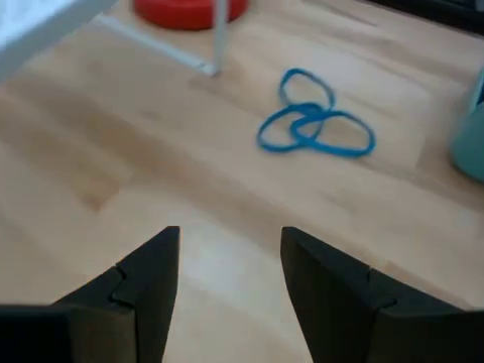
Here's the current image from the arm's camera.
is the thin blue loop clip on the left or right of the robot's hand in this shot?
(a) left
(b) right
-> (b) right
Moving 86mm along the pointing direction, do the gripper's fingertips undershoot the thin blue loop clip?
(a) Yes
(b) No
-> (a) Yes
